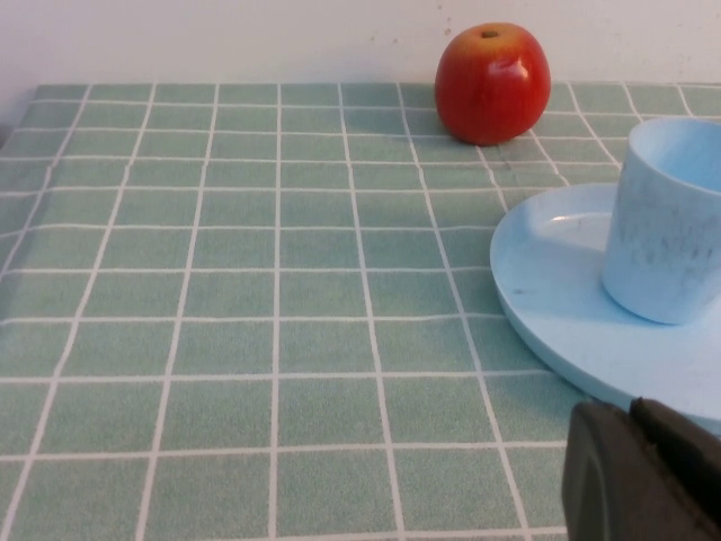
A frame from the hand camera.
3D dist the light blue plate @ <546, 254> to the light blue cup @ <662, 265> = 7.8 cm
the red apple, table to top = 7.7 cm
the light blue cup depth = 33.8 cm
